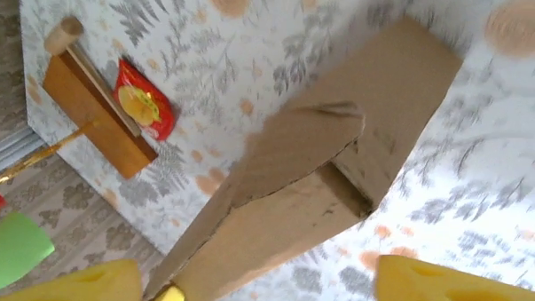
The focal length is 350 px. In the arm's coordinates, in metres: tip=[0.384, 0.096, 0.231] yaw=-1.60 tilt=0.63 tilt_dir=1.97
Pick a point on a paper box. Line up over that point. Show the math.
Paper box: at (331, 175)
Where the gripper would land: (427, 25)
Offset right in the image ≈ -0.002 m
Offset up in the image ≈ -0.011 m
Image right, in the arm's axes = (cos(yaw), sin(yaw)) = (cos(-1.60), sin(-1.60)) = (-0.029, -1.000)
Image up, in the arm's axes = (-sin(yaw), cos(yaw)) = (1.000, -0.029)
Move = offset right × image right + offset up × image up = -0.002 × (-0.029, -1.000) + (-0.011) × (1.000, -0.029) = (-0.011, 0.002) m
New position = tip + move = (0.384, 0.096) + (-0.011, 0.002) = (0.373, 0.098) m
Length of the move = √((-0.011)² + 0.002²) = 0.011 m
Lined up to begin with (within 0.02 m)? 0.011 < 0.02, so yes
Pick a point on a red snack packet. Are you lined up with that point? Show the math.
Red snack packet: at (139, 98)
Where the gripper would land: (427, 25)
Offset right in the image ≈ -0.309 m
Offset up in the image ≈ -0.152 m
Image right, in the arm's axes = (cos(yaw), sin(yaw)) = (cos(-1.60), sin(-1.60)) = (-0.029, -1.000)
Image up, in the arm's axes = (-sin(yaw), cos(yaw)) = (1.000, -0.029)
Move = offset right × image right + offset up × image up = -0.309 × (-0.029, -1.000) + (-0.152) × (1.000, -0.029) = (-0.143, 0.313) m
New position = tip + move = (0.384, 0.096) + (-0.143, 0.313) = (0.241, 0.409) m
Length of the move = √((-0.143)² + 0.313²) = 0.344 m
Lined up (within 0.02 m)? 0.344 ≥ 0.02, so no
